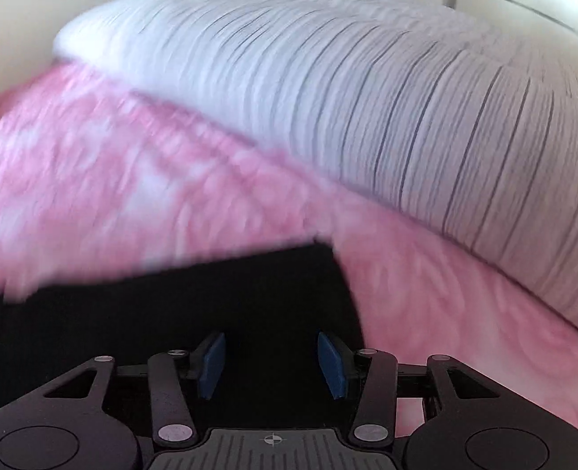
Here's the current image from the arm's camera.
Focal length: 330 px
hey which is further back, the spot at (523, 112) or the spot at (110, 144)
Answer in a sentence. The spot at (110, 144) lies farther out.
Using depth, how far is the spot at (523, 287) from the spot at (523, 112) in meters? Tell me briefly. Around 0.103 m.
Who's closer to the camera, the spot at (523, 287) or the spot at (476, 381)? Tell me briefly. the spot at (476, 381)
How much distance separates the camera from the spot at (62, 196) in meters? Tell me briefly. Around 0.214 m.
